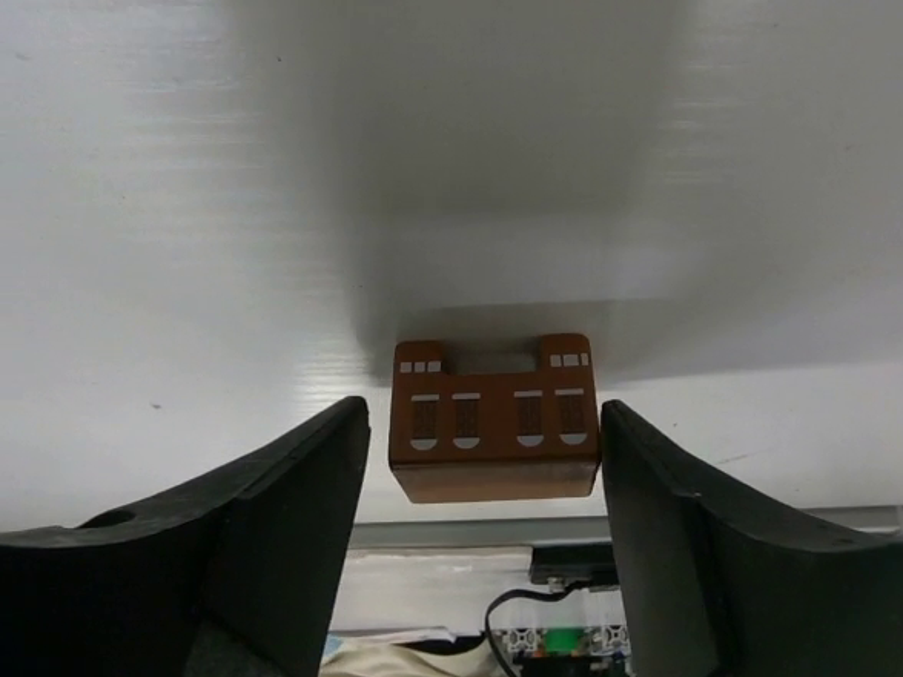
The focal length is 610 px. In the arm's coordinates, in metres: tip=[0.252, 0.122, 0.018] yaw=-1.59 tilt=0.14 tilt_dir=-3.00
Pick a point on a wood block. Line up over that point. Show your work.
Wood block: pixel (492, 421)
Going straight down, the gripper lands at: (481, 410)
Gap right in the image ≈ 0.003 m
Gap up in the image ≈ 0.020 m
Image right, in the arm's axes = (cos(yaw), sin(yaw)) = (cos(-1.59), sin(-1.59)) = (-0.019, -1.000)
Image up, in the arm's axes = (-sin(yaw), cos(yaw)) = (1.000, -0.019)
Move = gap right × image right + gap up × image up = 0.003 × (-0.019, -1.000) + 0.020 × (1.000, -0.019) = (0.020, -0.003) m
New position = tip + move = (0.252, 0.122) + (0.020, -0.003) = (0.272, 0.119) m
Distance to move = √(0.020² + (-0.003)²) = 0.02022 m
Lined up already (within 0.02 m)? 0.02022 ≥ 0.02, so no
